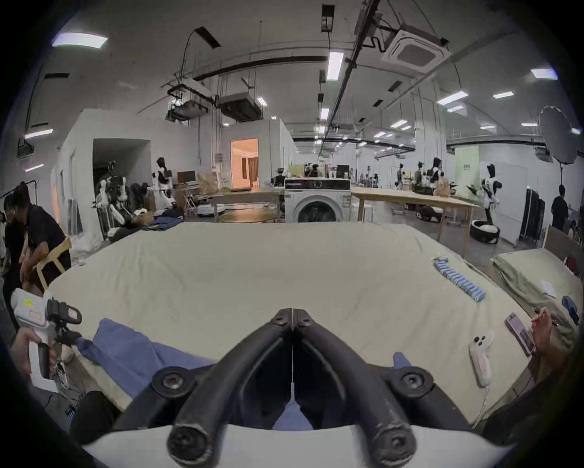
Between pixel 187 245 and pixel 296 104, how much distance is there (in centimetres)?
894.7

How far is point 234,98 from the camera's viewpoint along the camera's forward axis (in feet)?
13.038

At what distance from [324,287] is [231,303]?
0.251 m

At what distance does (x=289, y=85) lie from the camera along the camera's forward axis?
223.16 inches

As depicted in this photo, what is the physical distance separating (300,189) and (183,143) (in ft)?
18.409

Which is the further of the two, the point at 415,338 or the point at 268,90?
the point at 268,90

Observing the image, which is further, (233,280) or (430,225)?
(430,225)

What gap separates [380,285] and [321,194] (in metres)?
1.116

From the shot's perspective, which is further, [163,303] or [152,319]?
[163,303]

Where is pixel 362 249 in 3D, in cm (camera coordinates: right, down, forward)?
(29.6, 6.6, 68.5)

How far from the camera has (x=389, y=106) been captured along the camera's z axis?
17.519 ft

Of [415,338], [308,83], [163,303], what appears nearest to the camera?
[415,338]

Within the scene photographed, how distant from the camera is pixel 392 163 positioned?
21.264 ft

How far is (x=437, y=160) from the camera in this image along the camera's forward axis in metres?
2.895

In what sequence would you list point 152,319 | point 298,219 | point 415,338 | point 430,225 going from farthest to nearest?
point 430,225
point 298,219
point 152,319
point 415,338

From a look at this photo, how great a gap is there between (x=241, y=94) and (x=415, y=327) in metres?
5.987

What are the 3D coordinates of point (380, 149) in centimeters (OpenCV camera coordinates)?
(414.9, -398.4, 681.1)

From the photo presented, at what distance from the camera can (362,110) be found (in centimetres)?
672.4

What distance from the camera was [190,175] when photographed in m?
4.877

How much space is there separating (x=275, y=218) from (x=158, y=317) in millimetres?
1594

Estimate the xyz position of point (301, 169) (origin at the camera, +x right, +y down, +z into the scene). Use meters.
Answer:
(0.398, -2.824, 7.188)

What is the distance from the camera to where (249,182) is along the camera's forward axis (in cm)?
693.8

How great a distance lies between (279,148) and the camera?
5849 mm
